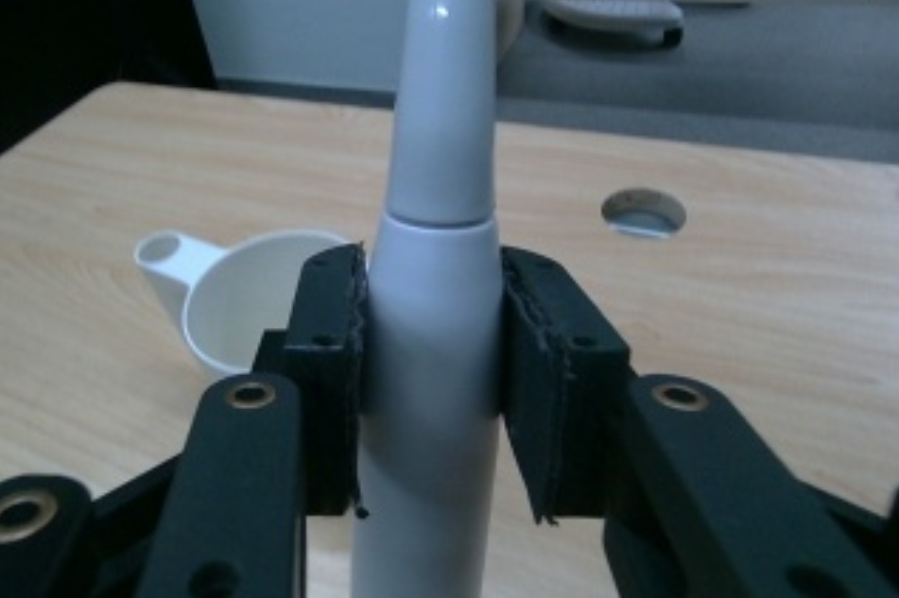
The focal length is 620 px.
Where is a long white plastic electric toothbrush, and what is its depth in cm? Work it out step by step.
Location: (429, 386)
Opposite edges: (373, 254), (498, 262)
Size in pixels = sqrt((498 - 373)^2 + (262 - 254)^2) = 125 px
True size ≈ 1.8 cm
Depth = focal length * true size / size in pixels = 620 * 1.8 / 125 = 8.9 cm
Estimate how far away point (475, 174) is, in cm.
8.6
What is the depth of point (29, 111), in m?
1.392
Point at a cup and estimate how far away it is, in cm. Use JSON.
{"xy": [222, 287], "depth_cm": 25.9}
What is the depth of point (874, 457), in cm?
25.4
